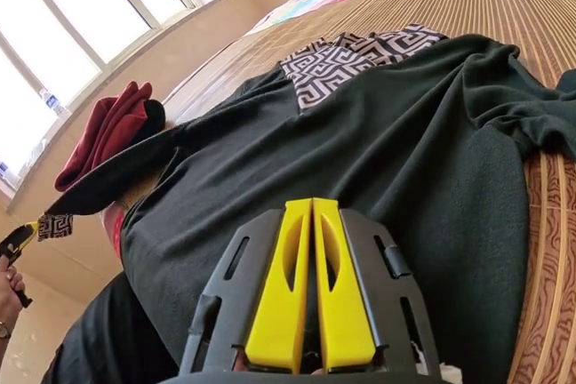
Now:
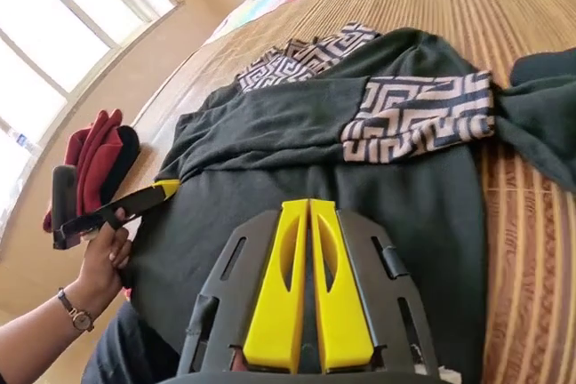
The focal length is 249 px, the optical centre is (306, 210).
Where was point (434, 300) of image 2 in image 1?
[456, 324]
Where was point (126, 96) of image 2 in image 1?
[160, 76]
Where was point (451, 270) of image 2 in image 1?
[480, 291]
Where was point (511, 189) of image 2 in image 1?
[554, 208]
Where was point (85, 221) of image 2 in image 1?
moved
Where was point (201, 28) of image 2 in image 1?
[243, 21]
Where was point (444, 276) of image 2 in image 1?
[472, 296]
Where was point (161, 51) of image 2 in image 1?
[200, 37]
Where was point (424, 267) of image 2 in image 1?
[450, 283]
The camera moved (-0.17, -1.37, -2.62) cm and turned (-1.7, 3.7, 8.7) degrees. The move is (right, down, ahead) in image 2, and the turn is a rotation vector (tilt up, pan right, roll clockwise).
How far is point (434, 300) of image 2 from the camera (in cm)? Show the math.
In image 1: (456, 324)
Lens distortion: too large to triangulate
Depth ≈ 15.0 cm
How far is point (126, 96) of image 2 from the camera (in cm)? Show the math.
In image 1: (160, 76)
Lens distortion: too large to triangulate
Depth ≈ 128.5 cm
